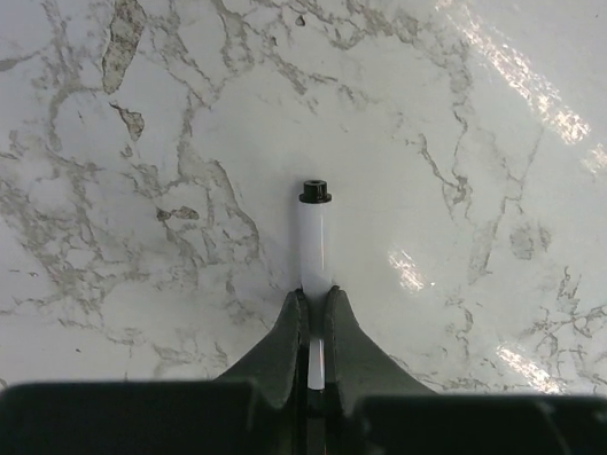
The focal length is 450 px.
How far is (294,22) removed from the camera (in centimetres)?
12.3

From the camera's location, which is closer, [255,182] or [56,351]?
[255,182]

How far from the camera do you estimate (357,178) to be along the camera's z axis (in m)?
0.136

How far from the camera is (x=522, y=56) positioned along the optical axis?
0.122m

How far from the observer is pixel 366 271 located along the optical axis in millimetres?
147

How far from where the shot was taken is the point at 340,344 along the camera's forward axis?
0.316 ft

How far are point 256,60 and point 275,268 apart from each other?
6.4 centimetres

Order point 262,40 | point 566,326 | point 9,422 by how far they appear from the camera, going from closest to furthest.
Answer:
point 9,422 < point 262,40 < point 566,326

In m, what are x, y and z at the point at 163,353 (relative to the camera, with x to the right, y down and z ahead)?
(-0.050, 0.045, 0.162)

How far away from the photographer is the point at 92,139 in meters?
0.136

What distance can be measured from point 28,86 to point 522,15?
0.138 meters

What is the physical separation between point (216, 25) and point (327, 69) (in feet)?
0.105

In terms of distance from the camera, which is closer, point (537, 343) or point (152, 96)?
point (152, 96)

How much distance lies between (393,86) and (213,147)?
55 mm

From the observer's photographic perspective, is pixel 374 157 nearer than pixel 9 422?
No

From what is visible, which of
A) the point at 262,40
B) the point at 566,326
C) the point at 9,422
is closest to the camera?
the point at 9,422

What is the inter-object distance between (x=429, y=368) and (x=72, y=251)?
12.9cm

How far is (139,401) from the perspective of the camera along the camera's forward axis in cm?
3.4

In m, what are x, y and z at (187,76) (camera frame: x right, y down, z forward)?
(-0.032, -0.042, 0.129)

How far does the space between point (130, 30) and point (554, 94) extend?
11.9 centimetres

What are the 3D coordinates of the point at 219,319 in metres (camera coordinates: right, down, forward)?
(-0.029, 0.032, 0.156)

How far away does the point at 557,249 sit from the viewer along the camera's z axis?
14.1cm

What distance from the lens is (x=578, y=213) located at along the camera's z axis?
0.137 m
